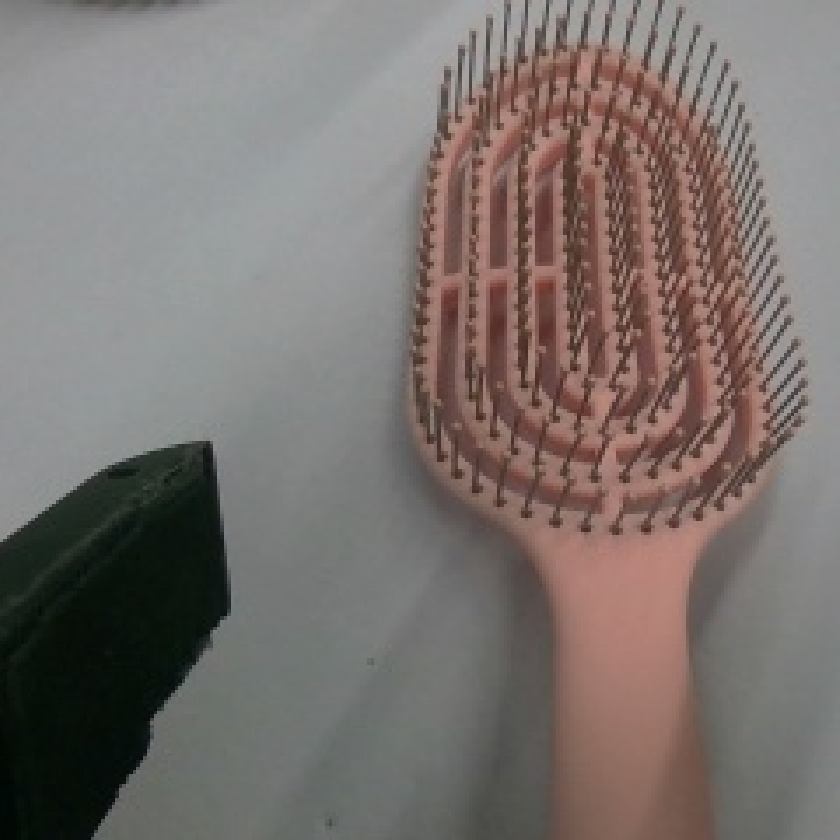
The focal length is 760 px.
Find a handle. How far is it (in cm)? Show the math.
Location: (631, 792)
Edge pixels: (555, 692), (691, 685)
Apparent span = √((691 − 555)² + (692 − 685)²) = 136 px
Physical span ≈ 2.0 cm
Distance from the camera = focal length × physical span / apparent span = 760 × 2.0 / 136 = 11.2 cm
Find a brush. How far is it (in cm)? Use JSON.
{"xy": [610, 390], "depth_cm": 14.1}
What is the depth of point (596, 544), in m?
0.12
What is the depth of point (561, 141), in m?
0.17
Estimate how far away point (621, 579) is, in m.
0.12
